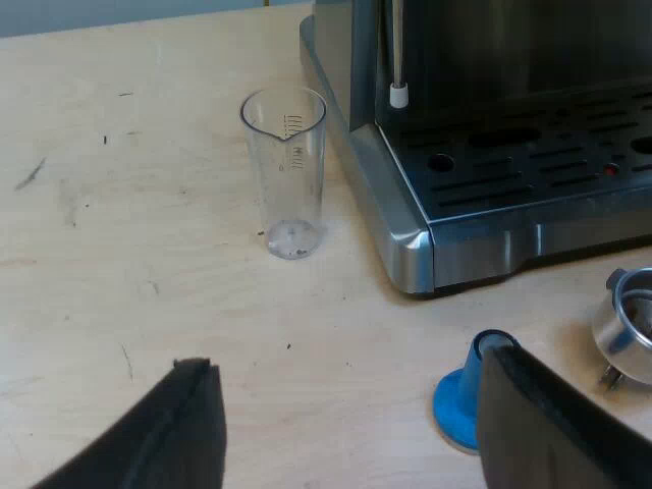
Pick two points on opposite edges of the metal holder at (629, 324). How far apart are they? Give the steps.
Real size ≈ 5.8 cm
Edges: (621, 269), (621, 375)
Size in pixels = 375 − 269 = 106 px
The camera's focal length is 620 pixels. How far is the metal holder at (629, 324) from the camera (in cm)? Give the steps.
Distance = focal length × real size ÷ size in pixels = 620 × 5.8 ÷ 106 = 33.9 cm
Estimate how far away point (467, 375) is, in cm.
32.8
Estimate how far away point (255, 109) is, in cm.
38.3
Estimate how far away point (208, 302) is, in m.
0.417
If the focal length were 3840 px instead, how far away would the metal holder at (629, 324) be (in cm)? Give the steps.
Distance = focal length × real size ÷ size in pixels = 3840 × 5.8 ÷ 106 = 210.1 cm
